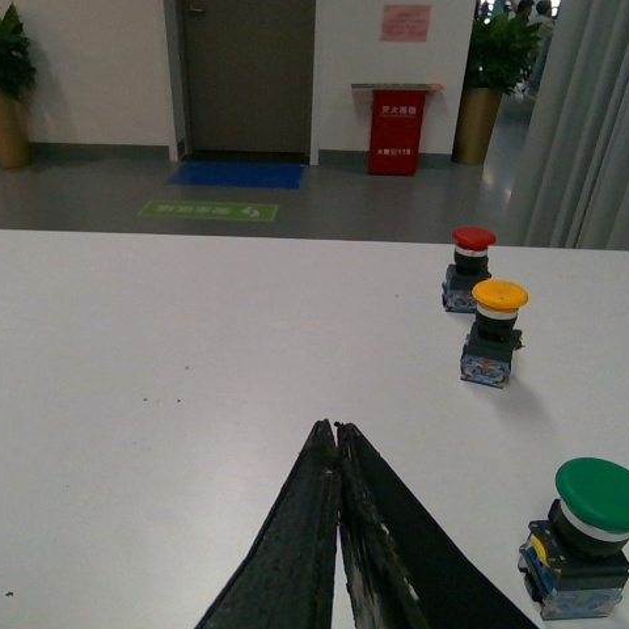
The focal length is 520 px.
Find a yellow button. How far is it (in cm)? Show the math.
Position in the image: (502, 295)
Endpoints: (473, 295), (527, 295)
Apparent size = 527 - 473 = 54 px
Physical size: about 3.6 cm
Distance from the camera = focal length * physical size / apparent size = 520 * 3.6 / 54 = 34.7 cm
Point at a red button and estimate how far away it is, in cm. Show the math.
Position in the image: (476, 239)
Endpoints: (455, 239), (495, 239)
Apparent size = 495 - 455 = 40 px
Physical size: about 3.4 cm
Distance from the camera = focal length * physical size / apparent size = 520 * 3.4 / 40 = 44.2 cm
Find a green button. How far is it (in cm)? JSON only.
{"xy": [603, 494], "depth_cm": 20.9}
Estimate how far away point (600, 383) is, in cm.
40.1
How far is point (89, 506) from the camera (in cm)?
29.8
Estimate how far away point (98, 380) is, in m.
0.400
